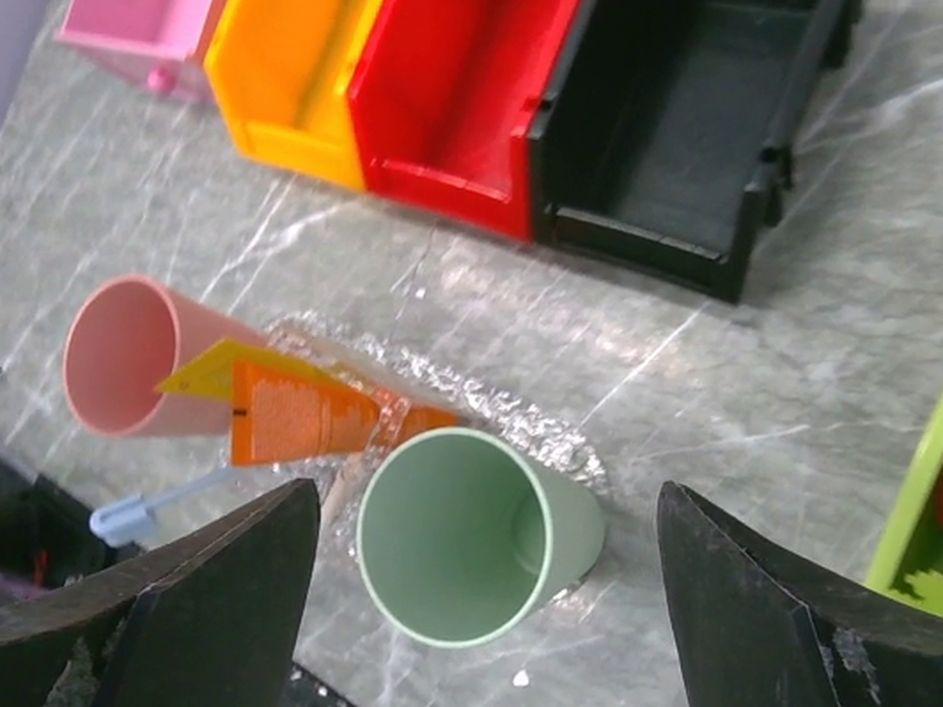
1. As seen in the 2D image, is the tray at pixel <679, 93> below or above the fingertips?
Above
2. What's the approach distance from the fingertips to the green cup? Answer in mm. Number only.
106
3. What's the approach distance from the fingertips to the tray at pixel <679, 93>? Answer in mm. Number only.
317
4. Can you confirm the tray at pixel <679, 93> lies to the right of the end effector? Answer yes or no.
Yes
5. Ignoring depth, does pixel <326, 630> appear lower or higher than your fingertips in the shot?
Lower
